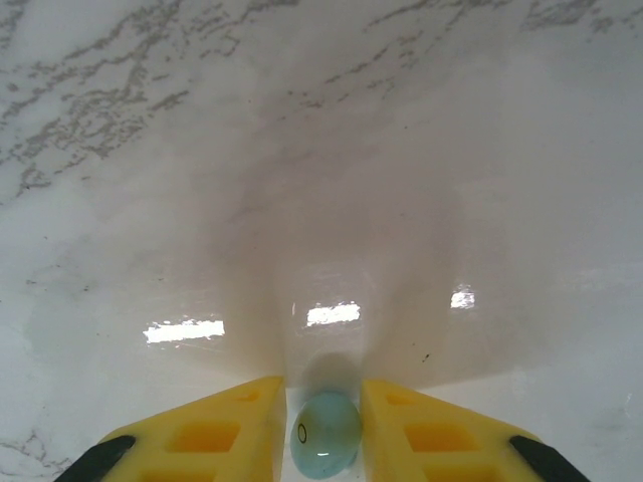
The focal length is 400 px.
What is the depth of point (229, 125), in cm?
6.8
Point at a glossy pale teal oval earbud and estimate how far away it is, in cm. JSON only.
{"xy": [327, 429], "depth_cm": 8.8}
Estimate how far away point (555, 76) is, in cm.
6.1
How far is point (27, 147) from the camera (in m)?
0.071
